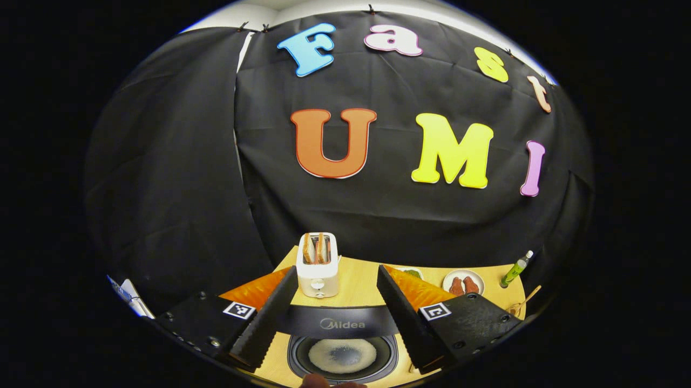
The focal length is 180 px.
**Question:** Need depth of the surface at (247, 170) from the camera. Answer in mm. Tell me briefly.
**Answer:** Approximately 675 mm.

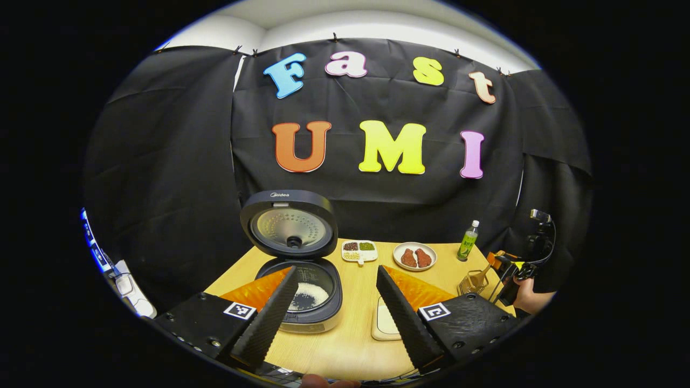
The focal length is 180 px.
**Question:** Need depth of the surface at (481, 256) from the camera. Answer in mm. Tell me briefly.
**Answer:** Approximately 569 mm.

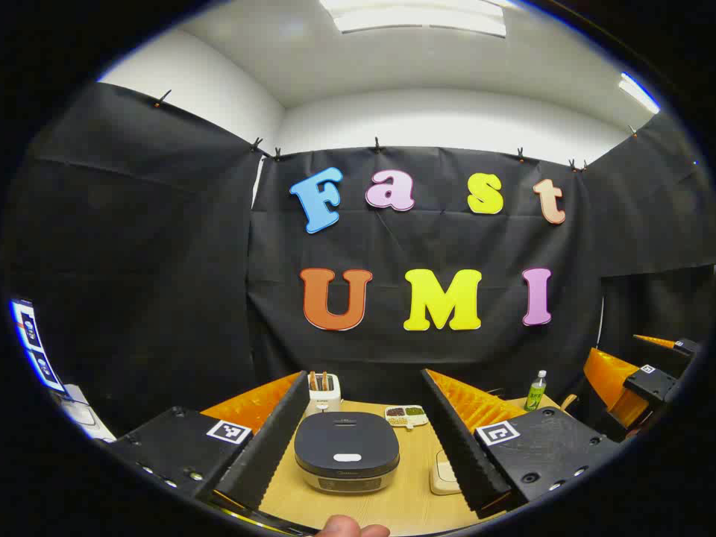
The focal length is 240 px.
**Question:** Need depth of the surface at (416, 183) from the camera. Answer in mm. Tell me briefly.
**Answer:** Approximately 1016 mm.

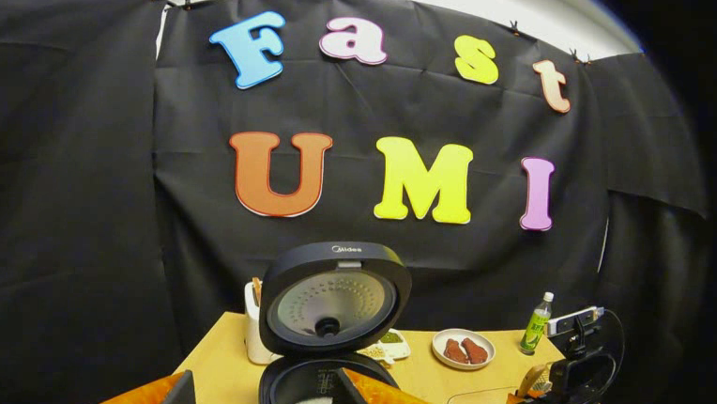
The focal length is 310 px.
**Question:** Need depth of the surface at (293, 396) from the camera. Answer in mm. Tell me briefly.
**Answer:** Approximately 385 mm.

